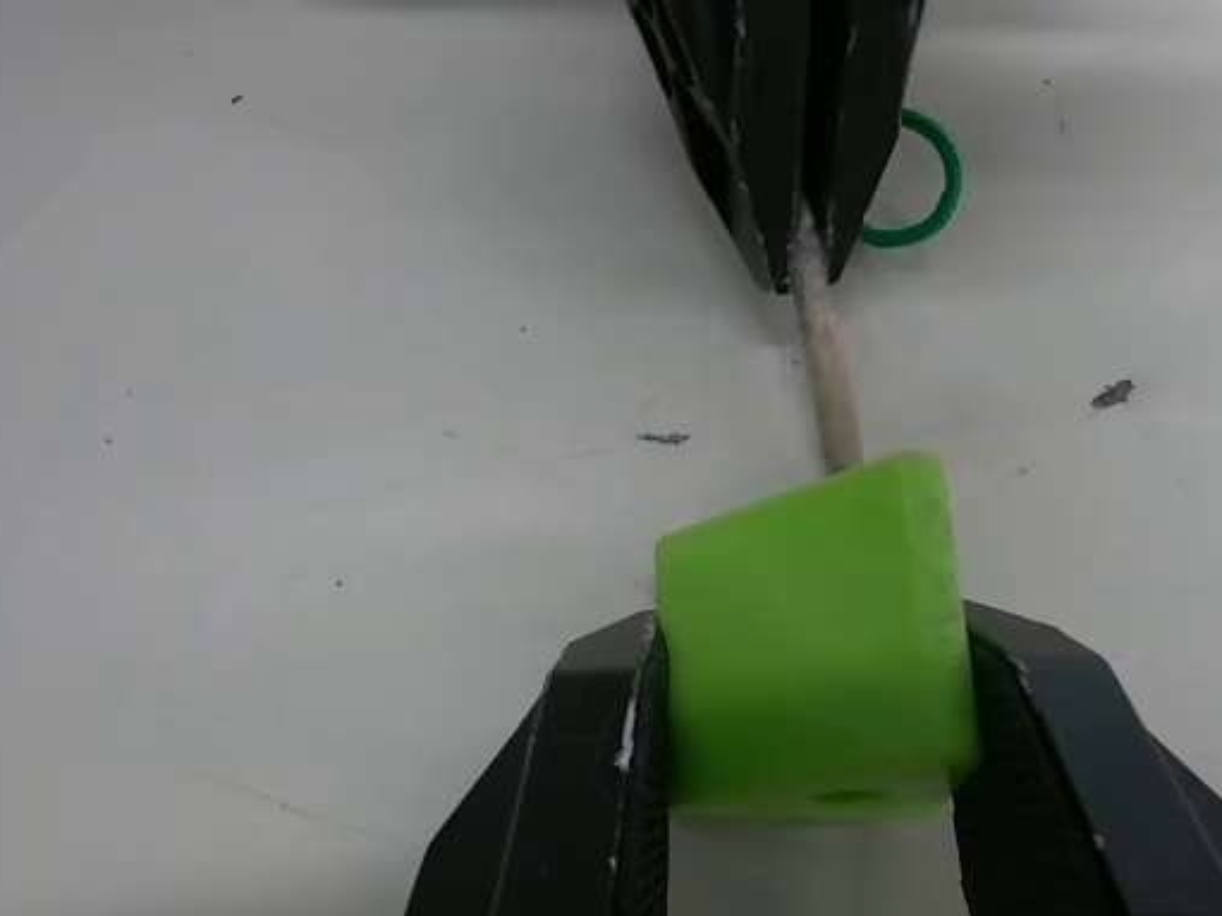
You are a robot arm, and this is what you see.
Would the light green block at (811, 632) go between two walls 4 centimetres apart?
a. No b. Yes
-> b
